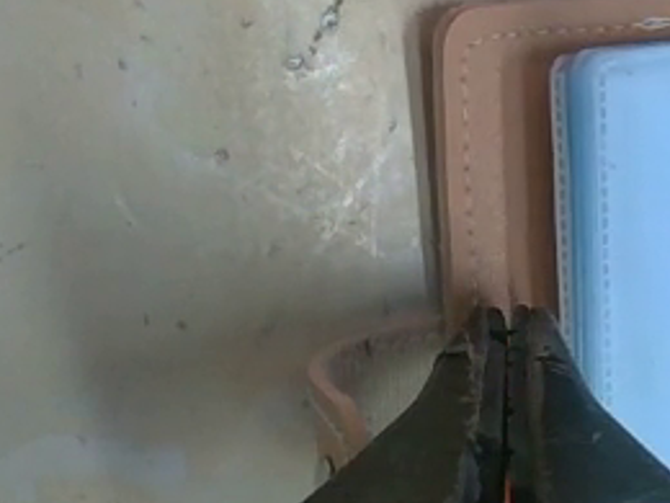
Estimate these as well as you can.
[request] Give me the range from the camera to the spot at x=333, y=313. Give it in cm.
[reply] 14.7 cm
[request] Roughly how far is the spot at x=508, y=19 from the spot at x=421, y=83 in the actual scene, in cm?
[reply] 1.5 cm
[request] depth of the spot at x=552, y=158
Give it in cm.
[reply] 15.2 cm
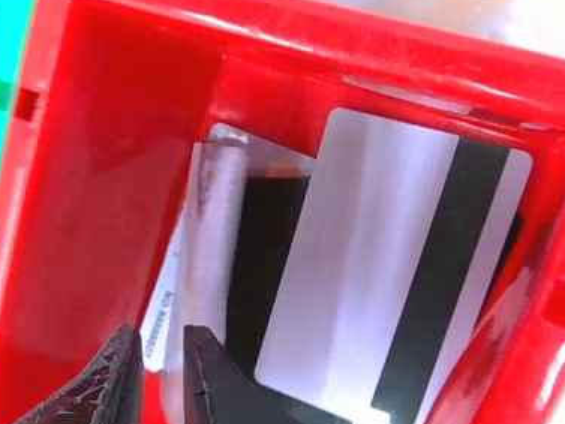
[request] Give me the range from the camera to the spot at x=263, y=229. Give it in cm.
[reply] 19.6 cm
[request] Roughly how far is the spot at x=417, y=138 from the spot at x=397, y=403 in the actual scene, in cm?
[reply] 7.4 cm
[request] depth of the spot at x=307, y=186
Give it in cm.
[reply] 19.2 cm
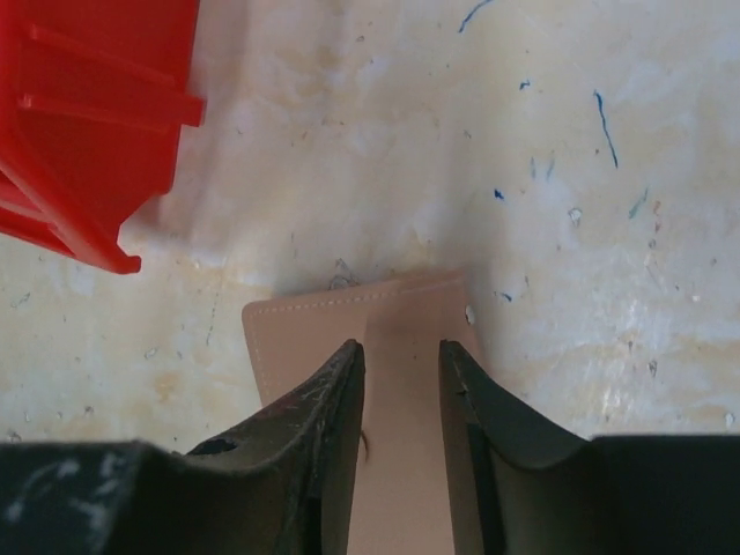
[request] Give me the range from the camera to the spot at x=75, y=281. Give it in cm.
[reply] 21.2 cm
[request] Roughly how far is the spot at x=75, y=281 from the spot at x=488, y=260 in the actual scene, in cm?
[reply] 16.5 cm
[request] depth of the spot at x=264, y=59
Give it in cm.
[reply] 17.7 cm
